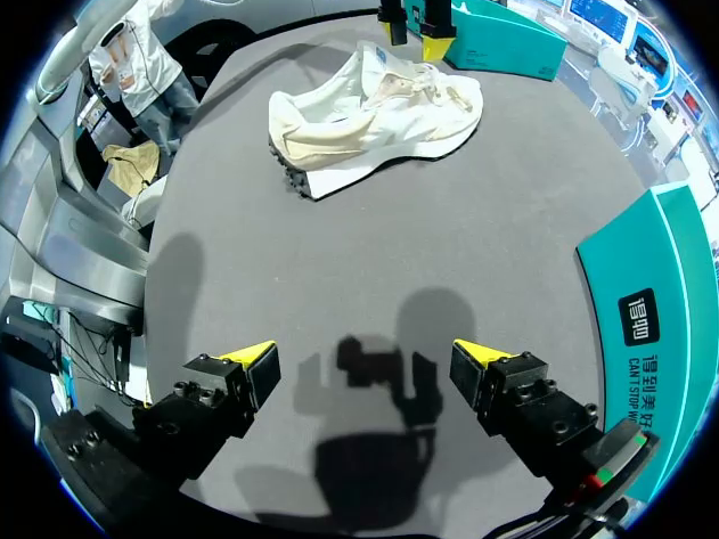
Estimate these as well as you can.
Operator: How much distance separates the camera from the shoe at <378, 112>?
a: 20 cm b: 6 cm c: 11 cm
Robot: a
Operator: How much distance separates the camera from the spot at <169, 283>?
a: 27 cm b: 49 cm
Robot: a
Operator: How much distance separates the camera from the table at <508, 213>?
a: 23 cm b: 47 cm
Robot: a
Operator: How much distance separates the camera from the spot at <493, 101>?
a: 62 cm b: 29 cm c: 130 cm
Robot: b
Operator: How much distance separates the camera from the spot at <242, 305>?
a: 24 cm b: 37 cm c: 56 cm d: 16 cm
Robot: a
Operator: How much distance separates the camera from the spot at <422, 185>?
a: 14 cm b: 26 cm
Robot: b
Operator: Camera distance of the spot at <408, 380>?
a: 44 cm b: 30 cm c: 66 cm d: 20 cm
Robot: d
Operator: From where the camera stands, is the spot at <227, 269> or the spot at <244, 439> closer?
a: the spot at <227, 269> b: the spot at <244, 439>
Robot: b
